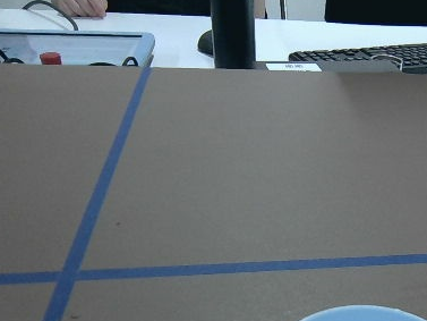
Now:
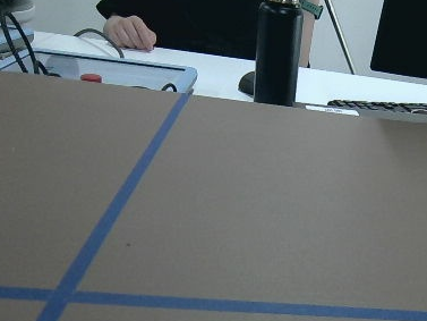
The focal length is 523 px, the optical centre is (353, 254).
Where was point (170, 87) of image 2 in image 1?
[131, 61]
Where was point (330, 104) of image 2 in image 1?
[291, 59]
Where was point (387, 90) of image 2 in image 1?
[347, 34]
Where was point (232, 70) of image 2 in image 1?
[189, 30]
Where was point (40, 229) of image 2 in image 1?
[36, 218]
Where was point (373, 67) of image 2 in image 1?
[328, 19]
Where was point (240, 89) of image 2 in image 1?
[200, 49]
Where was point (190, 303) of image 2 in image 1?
[181, 270]
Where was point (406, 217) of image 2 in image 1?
[367, 170]
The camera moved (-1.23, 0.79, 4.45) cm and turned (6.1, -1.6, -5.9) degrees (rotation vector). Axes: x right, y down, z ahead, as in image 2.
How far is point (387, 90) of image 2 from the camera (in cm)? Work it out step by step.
In image 1: (347, 34)
Lens distortion: small
Corrected for the turn = (347, 34) rotated by (-6.1, 1.6, 5.9) degrees = (381, 98)
Disparity in y = 98 - 90 = 8 px, too small to triangulate
Depth by eye ≈ 118.7 cm
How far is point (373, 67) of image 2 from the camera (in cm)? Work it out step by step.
In image 1: (328, 19)
Lens distortion: small
Corrected for the turn = (328, 19) rotated by (-6.1, 1.6, 5.9) degrees = (364, 83)
Disparity in y = 83 - 67 = 16 px
Pixels from centre = 83 - 254 = -171 px
Depth = (focal length * move down - pixels from centre * move ahead) / disparity = (523 * 0.79 - (-171) * 4.45) / 16 = (413.17 - (-760.95)) / 16 = 1174.12 / 16 = 73.4 cm
